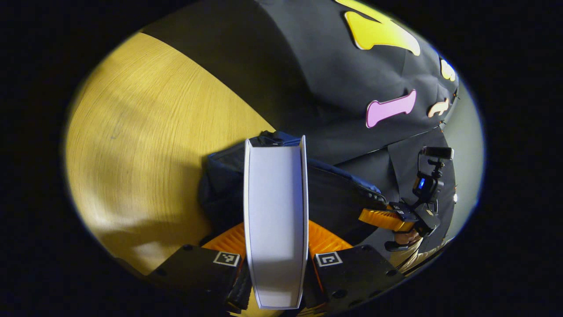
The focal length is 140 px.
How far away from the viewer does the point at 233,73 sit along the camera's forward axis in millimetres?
222

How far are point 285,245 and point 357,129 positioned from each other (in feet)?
2.057

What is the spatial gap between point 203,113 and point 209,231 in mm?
224

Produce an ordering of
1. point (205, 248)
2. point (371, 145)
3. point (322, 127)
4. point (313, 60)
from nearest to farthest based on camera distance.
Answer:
point (205, 248) < point (313, 60) < point (322, 127) < point (371, 145)

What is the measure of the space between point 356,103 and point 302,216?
468 millimetres

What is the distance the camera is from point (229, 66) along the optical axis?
0.651 ft

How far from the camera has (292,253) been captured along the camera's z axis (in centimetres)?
7.5

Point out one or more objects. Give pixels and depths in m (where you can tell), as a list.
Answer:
- bag (220, 175)
- book (275, 211): 0.084 m

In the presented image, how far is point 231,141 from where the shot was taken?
288 millimetres

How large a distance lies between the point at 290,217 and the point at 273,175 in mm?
33

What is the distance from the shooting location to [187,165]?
16.5 centimetres

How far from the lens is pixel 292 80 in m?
0.274

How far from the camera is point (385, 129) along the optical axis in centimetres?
55.6

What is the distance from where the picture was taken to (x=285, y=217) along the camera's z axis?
83 millimetres

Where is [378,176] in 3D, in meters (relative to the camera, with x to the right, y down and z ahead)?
(0.652, 0.119, 0.756)

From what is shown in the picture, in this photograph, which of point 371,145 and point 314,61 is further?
point 371,145

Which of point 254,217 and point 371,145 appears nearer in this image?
point 254,217

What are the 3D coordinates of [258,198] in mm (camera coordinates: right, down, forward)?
(-14, 28, 86)
